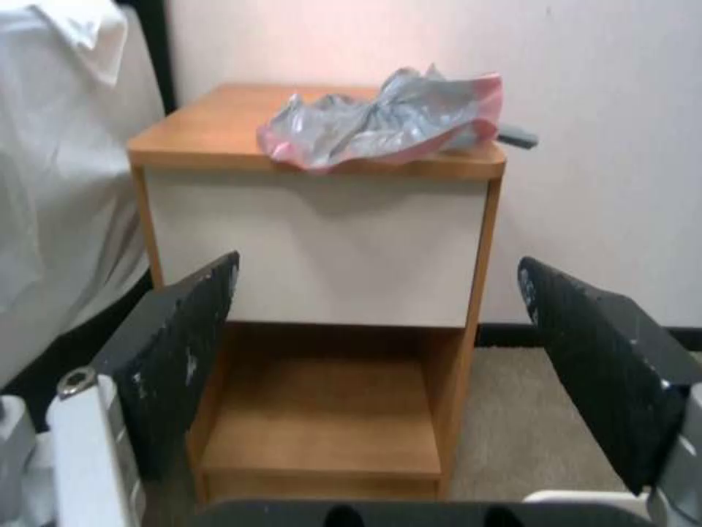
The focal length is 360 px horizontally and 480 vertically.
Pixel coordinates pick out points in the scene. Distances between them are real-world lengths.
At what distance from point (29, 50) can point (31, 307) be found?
0.188 meters

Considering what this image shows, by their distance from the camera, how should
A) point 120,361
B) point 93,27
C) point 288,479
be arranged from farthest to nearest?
1. point 288,479
2. point 93,27
3. point 120,361

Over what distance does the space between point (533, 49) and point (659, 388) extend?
2.216 ft

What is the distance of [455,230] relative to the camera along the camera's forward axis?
1.270ft

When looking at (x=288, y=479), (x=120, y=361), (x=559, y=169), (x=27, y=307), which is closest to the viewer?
(x=120, y=361)

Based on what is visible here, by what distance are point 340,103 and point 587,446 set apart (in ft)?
2.165

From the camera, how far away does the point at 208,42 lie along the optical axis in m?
0.616

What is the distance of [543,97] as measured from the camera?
2.113ft

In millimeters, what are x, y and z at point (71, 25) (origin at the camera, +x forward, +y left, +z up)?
(375, 301, 192)

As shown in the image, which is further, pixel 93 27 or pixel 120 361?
pixel 93 27

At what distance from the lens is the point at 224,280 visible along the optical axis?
0.397 ft

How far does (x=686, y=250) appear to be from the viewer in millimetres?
747

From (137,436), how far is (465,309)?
0.393 meters

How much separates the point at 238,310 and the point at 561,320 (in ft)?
1.264

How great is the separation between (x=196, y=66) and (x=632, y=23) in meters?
0.759

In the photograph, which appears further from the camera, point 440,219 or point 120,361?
point 440,219

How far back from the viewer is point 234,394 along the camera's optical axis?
0.631m

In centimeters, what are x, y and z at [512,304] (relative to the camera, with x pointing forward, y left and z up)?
(80.6, -36.7, -7.0)

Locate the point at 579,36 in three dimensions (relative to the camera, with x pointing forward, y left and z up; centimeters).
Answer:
(60.8, -39.4, 29.5)

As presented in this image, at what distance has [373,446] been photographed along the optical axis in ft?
1.867

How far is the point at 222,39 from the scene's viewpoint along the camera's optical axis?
0.615 m

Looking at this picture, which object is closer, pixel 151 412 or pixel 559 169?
pixel 151 412

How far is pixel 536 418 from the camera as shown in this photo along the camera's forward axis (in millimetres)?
707
